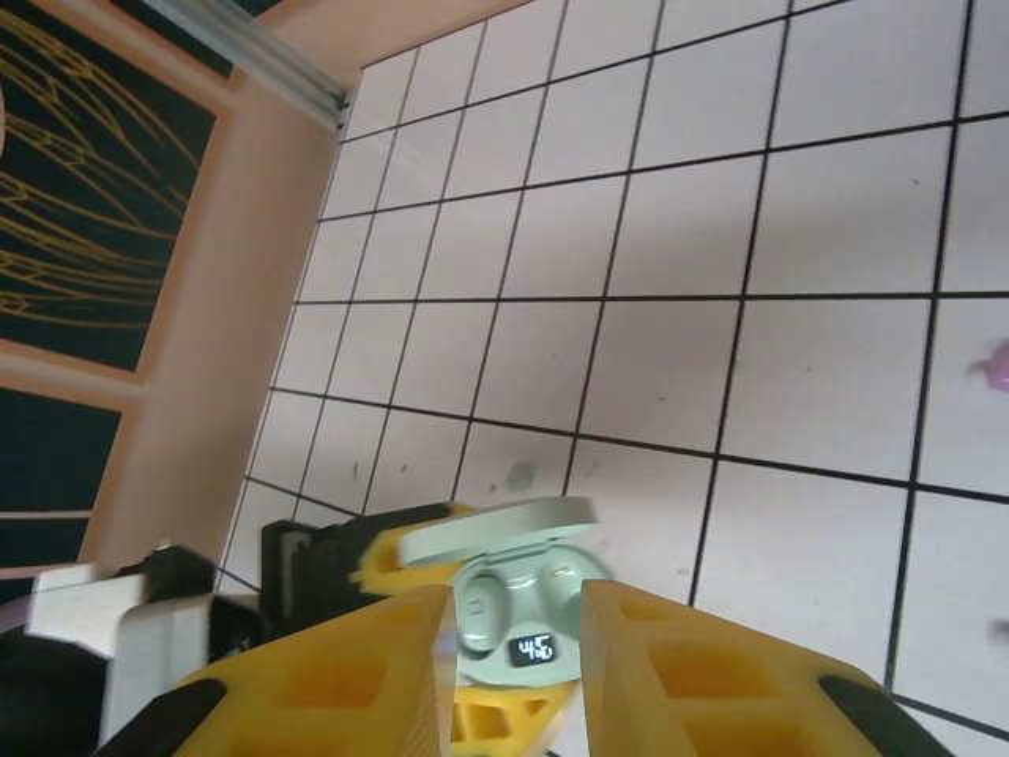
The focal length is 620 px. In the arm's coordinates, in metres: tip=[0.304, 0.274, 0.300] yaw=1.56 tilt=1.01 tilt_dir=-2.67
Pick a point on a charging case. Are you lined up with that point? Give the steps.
Charging case: at (516, 584)
Going straight down, the gripper lands at: (868, 624)
Gap right in the image: about -0.061 m
Gap up in the image: about 0.013 m
Image right, in the arm's axes = (cos(yaw), sin(yaw)) = (cos(1.56), sin(1.56)) = (0.011, 1.000)
Image up, in the arm's axes = (-sin(yaw), cos(yaw)) = (-1.000, 0.011)
Move = gap right * image right + gap up * image up = -0.061 * (0.011, 1.000) + 0.013 * (-1.000, 0.011) = (-0.014, -0.061) m
Goal = tip + move = (0.304, 0.274) + (-0.014, -0.061) = (0.290, 0.213) m
Length of the move = sqrt((-0.014)^2 + (-0.061)^2) = 0.063 m
Lined up (within 0.02 m)? 0.063 >= 0.02, so no
